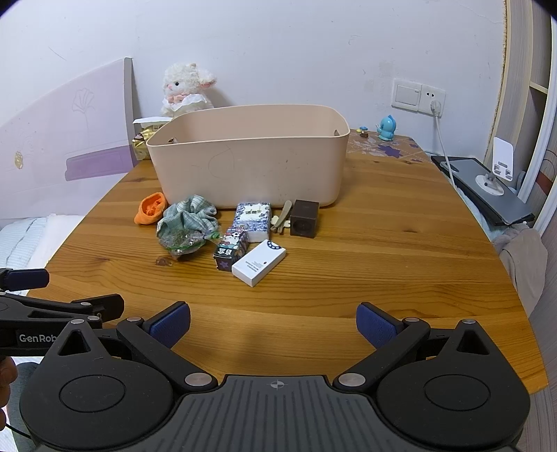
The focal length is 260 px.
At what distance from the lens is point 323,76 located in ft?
1.992

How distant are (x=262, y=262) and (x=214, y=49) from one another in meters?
0.658

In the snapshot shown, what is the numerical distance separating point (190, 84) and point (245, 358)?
0.652 m

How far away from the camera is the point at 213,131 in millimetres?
484

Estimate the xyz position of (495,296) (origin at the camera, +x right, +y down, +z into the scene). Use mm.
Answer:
(291, 68, 248)

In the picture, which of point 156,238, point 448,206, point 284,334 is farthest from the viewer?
point 448,206

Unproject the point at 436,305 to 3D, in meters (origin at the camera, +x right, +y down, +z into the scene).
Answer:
(0.184, 0.069, 0.251)

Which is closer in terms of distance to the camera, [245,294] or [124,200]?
[245,294]

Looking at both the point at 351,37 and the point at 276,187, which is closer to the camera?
the point at 276,187

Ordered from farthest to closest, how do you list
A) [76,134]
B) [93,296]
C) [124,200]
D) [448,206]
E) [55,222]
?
[55,222] > [76,134] > [124,200] > [448,206] > [93,296]

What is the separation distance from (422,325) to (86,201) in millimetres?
1103

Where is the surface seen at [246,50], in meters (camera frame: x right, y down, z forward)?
(-0.079, -0.539, 0.572)

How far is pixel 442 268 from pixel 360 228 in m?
0.129

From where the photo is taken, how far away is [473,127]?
60.6 centimetres

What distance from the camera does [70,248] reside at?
13.52 inches

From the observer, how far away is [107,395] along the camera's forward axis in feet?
0.143

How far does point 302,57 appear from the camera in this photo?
57.5 centimetres

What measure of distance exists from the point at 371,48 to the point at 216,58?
0.435 metres

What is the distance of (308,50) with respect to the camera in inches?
22.00

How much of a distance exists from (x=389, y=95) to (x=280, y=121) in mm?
396

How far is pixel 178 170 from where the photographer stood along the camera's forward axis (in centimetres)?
33.5

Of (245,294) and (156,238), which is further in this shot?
(156,238)

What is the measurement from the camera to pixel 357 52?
54.2 cm
